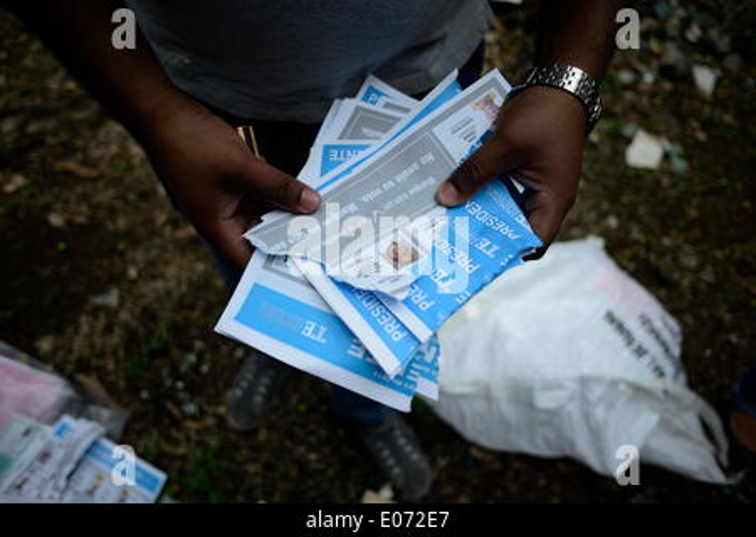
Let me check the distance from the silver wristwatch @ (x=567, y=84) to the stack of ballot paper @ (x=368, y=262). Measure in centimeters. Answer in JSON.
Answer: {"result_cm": 23.9}
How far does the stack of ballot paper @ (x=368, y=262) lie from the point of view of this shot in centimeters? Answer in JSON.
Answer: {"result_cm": 50.2}
